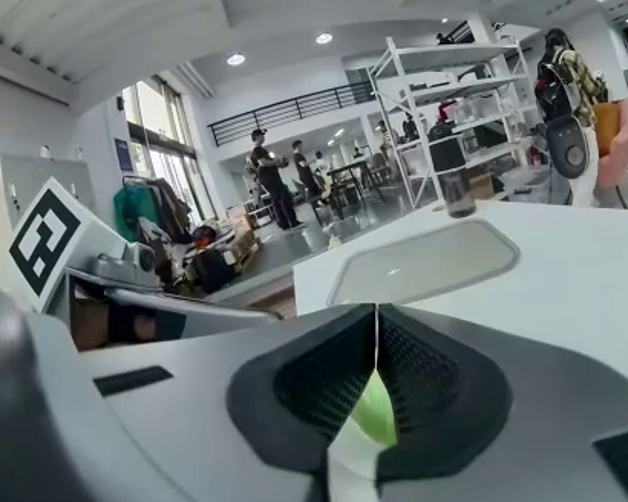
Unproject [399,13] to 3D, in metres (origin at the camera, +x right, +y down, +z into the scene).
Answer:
(0.832, -2.790, 1.690)

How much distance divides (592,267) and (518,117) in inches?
128.98

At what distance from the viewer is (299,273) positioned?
703 millimetres

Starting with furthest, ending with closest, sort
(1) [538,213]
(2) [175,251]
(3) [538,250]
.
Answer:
(2) [175,251], (1) [538,213], (3) [538,250]

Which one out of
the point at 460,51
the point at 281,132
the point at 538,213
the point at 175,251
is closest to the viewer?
the point at 538,213

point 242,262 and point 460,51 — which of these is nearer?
point 460,51

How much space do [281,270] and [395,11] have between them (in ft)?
10.815

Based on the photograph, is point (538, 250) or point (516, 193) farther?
point (516, 193)

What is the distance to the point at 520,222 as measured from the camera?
0.370m

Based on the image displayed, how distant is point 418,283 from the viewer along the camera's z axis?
0.387 meters

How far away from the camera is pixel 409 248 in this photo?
0.527 metres

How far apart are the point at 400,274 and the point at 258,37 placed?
102.69 inches

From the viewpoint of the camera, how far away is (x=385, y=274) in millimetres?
473

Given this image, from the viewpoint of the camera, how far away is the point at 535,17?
1481mm

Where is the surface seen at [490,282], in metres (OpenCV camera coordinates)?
(0.262, 0.063, 0.295)

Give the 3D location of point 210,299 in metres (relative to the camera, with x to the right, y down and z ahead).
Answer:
(-1.041, 0.503, 2.427)

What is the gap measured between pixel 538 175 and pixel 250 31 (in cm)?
357.6

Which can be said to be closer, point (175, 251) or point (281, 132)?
point (175, 251)

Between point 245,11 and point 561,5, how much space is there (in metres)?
5.286

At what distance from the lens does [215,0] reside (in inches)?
48.70

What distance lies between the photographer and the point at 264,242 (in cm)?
390.9

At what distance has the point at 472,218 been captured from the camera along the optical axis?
49.7 centimetres

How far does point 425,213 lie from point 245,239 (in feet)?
9.710
